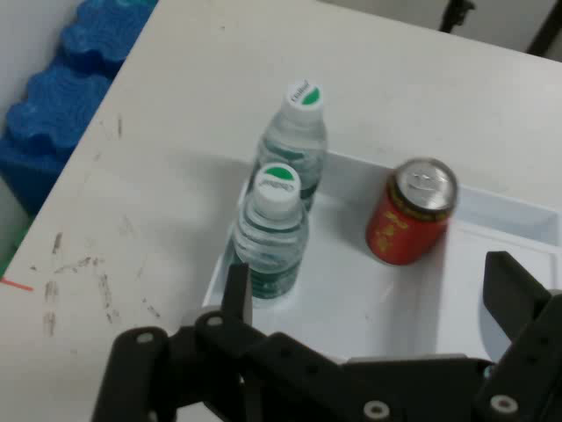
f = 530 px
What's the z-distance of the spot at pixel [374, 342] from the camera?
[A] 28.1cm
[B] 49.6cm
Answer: [B] 49.6cm
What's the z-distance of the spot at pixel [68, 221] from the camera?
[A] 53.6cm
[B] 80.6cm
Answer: [A] 53.6cm
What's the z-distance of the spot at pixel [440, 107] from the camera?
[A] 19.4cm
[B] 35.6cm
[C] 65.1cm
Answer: [C] 65.1cm
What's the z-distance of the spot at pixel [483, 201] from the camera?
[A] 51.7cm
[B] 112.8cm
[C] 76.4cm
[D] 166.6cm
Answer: [A] 51.7cm
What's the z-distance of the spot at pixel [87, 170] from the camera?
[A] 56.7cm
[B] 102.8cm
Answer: [A] 56.7cm
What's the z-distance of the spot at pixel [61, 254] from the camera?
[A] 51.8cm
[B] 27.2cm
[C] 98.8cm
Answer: [A] 51.8cm
